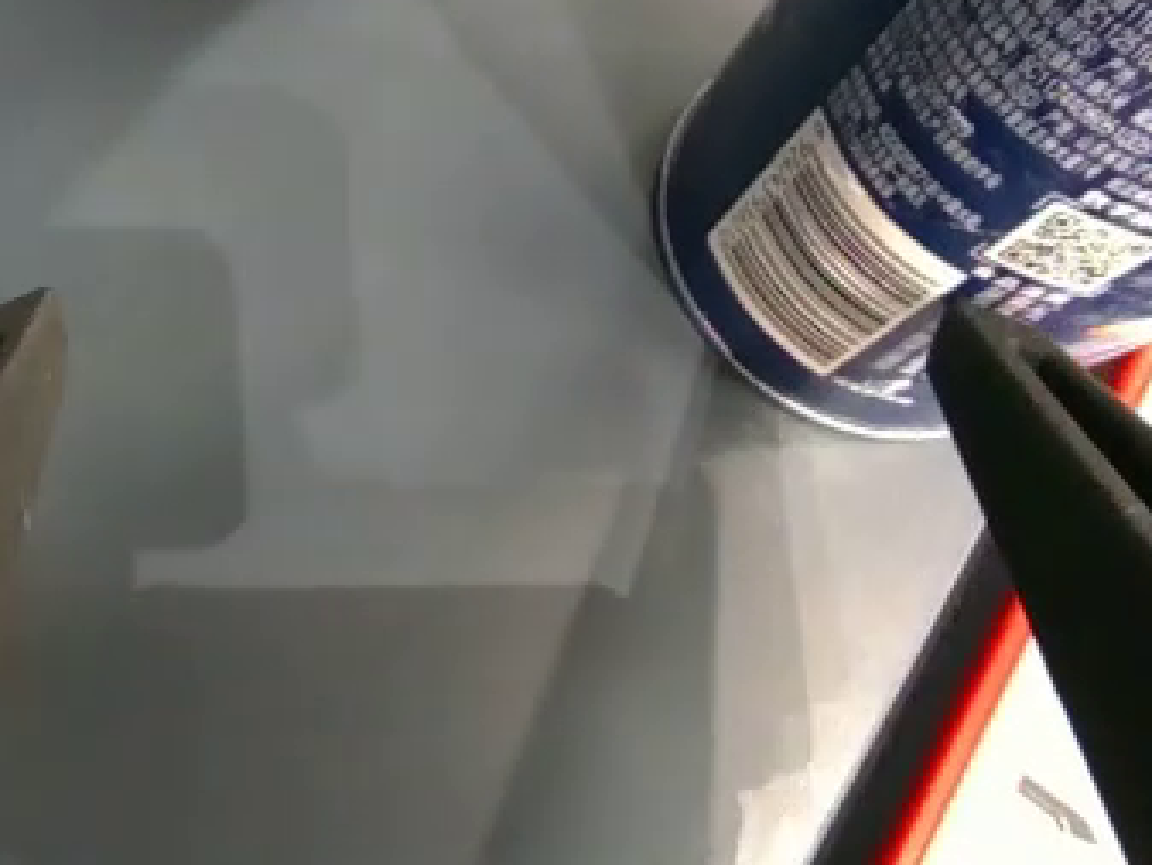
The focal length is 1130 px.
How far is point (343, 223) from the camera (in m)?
0.162
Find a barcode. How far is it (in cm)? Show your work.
Pixel: (828, 275)
Edges: (756, 179), (888, 331)
Size in pixels = sqrt((888 - 756)^2 + (331 - 179)^2) = 201 px
True size: about 2.4 cm
Depth = focal length * true size / size in pixels = 1130 * 2.4 / 201 = 13.5 cm
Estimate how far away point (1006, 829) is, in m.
0.150
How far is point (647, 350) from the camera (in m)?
0.160
